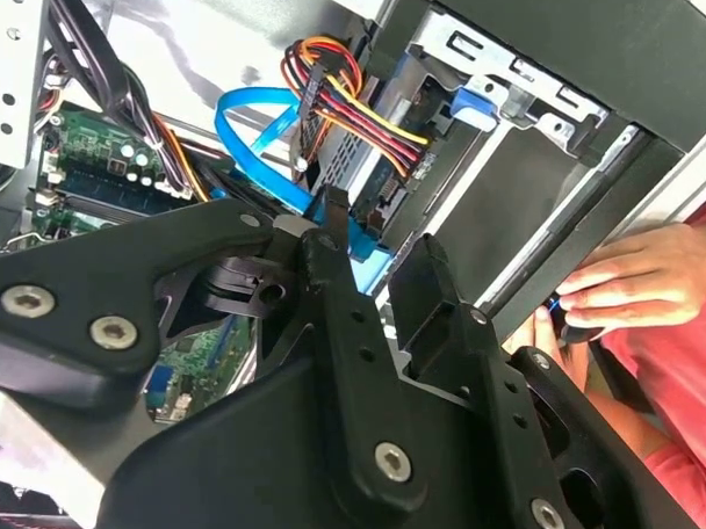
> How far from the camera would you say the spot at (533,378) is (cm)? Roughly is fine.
The depth is 11 centimeters.
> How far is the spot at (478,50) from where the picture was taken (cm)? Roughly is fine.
The depth is 15 centimeters.
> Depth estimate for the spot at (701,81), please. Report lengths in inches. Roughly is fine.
6 inches or so.
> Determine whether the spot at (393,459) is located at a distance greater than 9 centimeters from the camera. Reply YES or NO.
NO
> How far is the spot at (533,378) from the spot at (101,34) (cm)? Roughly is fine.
Around 18 centimeters.
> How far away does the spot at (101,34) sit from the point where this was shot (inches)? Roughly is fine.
The spot at (101,34) sits about 6 inches away.
